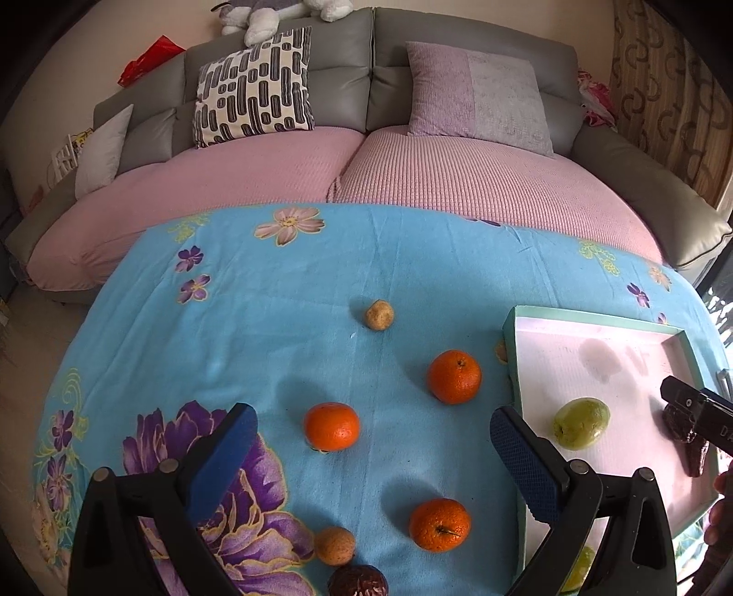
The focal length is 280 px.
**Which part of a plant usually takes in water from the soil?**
The roots

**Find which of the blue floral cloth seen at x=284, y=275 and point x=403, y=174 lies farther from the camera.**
Of the blue floral cloth seen at x=284, y=275 and point x=403, y=174, the camera is farther from point x=403, y=174.

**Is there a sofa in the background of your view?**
Yes, there is a grey sofa behind the table.

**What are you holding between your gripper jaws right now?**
Nothing

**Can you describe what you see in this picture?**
Open gripper jaws are over a table with a blue floral cloth, where orange fruits and small brown round items lie beside a pale tray holding green fruit, with a grey sofa with pink covers behind.

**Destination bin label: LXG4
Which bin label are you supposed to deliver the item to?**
LXG4

